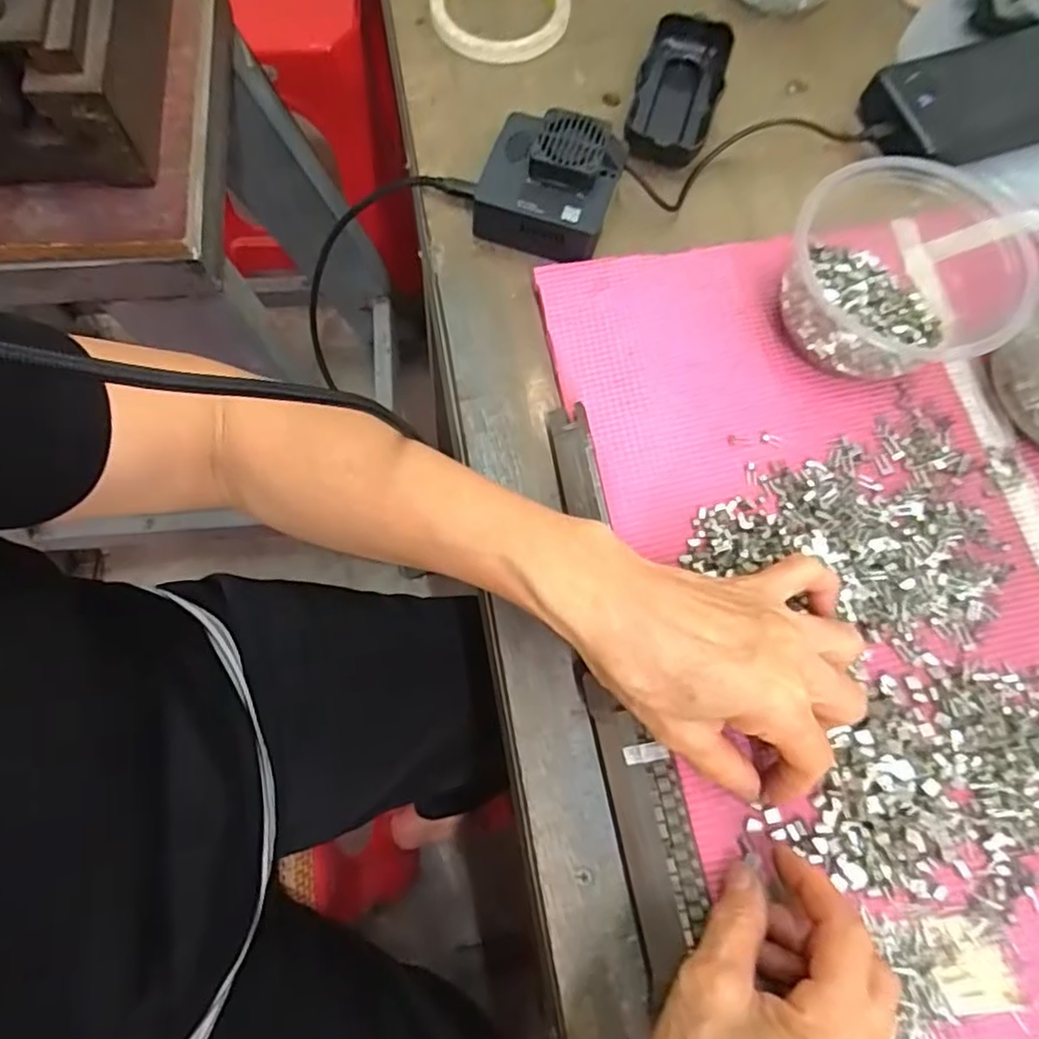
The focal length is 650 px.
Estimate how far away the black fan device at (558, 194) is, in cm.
39.0
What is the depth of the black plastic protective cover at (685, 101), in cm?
42.4
